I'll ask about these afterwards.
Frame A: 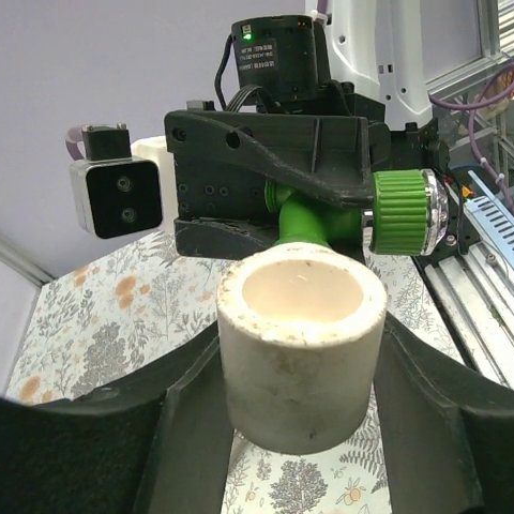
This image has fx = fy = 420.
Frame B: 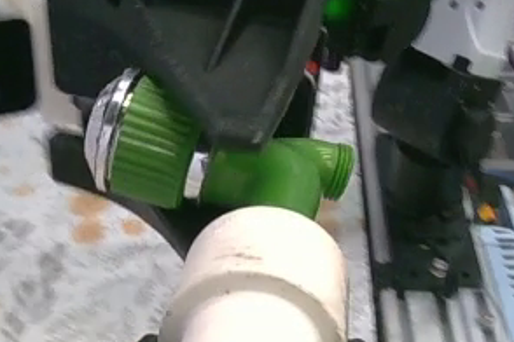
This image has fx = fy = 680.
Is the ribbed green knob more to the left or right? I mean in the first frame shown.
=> right
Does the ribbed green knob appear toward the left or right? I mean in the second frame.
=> left
